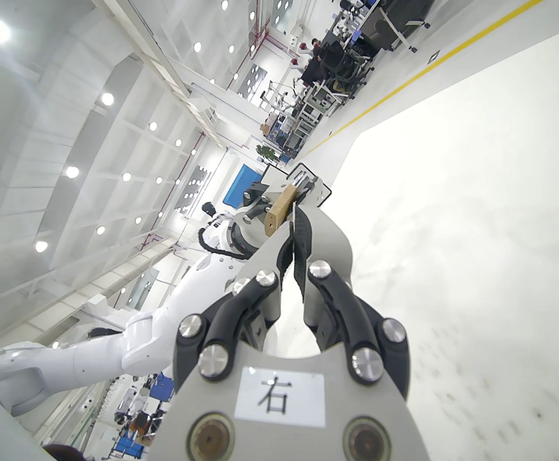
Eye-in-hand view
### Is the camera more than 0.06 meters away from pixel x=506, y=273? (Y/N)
Y

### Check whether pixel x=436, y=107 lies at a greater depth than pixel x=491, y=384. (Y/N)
Y

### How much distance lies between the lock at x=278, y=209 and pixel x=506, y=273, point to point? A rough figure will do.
around 0.18 meters

